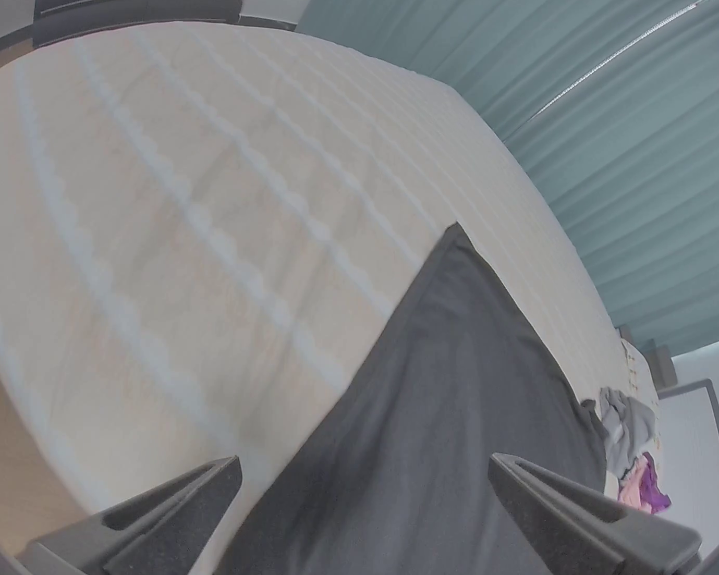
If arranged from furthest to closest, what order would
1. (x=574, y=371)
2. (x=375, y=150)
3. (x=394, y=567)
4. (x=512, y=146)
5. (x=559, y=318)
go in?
(x=512, y=146) > (x=559, y=318) > (x=574, y=371) > (x=375, y=150) > (x=394, y=567)

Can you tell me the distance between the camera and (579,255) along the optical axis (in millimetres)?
1285

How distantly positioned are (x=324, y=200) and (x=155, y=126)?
0.544 feet

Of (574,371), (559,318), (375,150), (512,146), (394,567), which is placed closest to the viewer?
(394,567)

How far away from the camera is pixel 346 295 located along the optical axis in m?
0.212

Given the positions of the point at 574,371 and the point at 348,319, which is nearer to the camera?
the point at 348,319

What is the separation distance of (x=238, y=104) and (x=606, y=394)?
0.900 metres

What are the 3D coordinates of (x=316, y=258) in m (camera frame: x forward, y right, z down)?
(0.212, -0.033, -0.023)

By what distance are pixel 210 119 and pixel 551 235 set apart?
0.955m

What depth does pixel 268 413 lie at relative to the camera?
0.143m

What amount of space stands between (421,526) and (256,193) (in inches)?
11.25

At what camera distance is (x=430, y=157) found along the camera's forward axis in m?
0.437

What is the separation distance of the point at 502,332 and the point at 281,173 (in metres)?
0.299

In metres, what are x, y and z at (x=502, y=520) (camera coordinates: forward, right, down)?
(0.184, 0.142, 0.223)

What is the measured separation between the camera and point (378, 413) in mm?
175

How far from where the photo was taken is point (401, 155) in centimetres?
37.9

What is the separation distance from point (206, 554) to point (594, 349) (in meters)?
0.914

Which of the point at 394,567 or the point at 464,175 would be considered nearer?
the point at 394,567

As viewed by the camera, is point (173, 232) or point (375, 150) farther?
point (375, 150)

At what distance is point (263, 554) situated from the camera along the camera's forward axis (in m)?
0.095

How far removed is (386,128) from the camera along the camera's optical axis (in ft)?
1.313

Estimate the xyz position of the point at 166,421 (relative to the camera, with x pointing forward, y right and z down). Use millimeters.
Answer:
(112, -103, 66)

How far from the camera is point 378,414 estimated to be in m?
0.174
